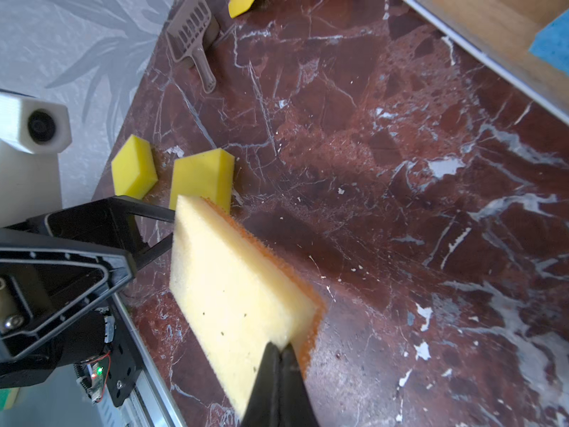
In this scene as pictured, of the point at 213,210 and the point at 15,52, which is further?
the point at 15,52

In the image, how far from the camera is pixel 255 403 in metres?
0.064

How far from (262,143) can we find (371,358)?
0.731ft

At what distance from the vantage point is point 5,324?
0.119 meters

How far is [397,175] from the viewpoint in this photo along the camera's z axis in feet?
0.655

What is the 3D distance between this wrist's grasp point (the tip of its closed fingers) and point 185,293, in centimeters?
7.9

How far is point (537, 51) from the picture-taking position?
15.6 cm

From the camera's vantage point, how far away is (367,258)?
0.199 m

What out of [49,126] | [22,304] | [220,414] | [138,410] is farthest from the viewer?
[138,410]

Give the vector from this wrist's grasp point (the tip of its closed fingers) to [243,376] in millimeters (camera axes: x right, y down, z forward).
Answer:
(-13, 15, 9)

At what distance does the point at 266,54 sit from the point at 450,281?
300mm

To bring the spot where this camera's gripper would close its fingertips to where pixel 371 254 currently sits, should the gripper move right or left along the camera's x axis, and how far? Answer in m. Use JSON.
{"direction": "right", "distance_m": 0.075}

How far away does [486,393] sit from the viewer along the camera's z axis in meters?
0.151

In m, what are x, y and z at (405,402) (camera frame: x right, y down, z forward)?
(0.084, 0.123, 0.170)

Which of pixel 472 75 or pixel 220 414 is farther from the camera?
pixel 220 414

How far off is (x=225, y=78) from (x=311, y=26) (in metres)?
0.130

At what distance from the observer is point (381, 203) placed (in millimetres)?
202

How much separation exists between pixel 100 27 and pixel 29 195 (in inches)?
18.44

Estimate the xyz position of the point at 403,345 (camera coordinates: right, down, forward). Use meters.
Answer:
(0.086, 0.089, 0.176)

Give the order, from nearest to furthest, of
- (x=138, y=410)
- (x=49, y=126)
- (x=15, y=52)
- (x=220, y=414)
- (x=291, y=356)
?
1. (x=291, y=356)
2. (x=49, y=126)
3. (x=220, y=414)
4. (x=138, y=410)
5. (x=15, y=52)

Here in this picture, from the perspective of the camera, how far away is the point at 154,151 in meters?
0.398

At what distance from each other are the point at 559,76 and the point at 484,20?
0.062 metres

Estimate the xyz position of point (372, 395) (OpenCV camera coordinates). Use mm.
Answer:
(65, 126, 180)

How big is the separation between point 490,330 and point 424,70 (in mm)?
186

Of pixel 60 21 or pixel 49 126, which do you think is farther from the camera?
pixel 60 21

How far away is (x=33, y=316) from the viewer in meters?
0.125

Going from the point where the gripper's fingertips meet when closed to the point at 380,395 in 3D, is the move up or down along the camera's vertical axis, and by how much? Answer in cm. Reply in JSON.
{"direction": "down", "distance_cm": 7.3}
